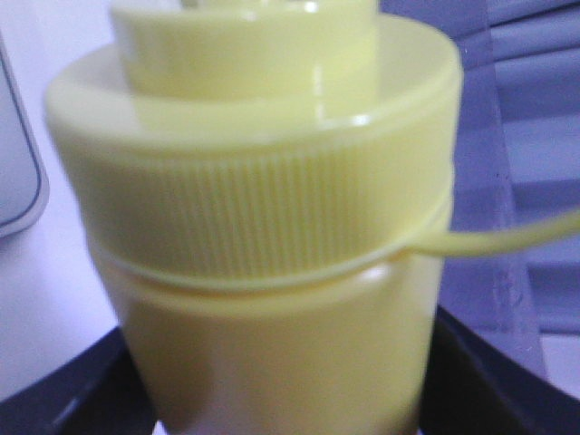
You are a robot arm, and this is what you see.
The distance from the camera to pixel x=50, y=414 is 0.061 metres.
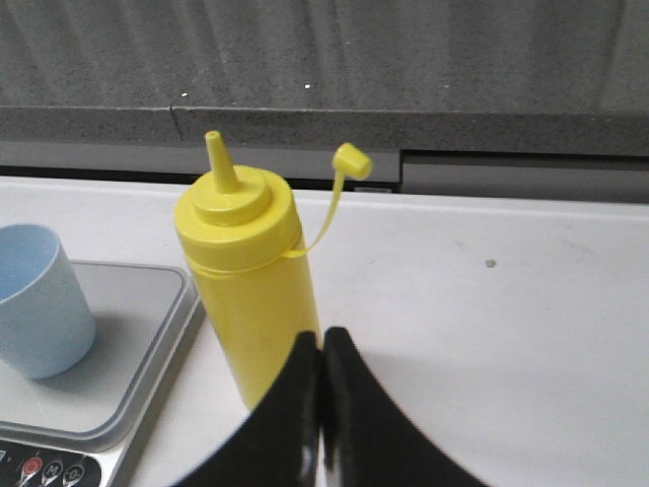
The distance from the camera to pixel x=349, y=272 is 0.433 metres.
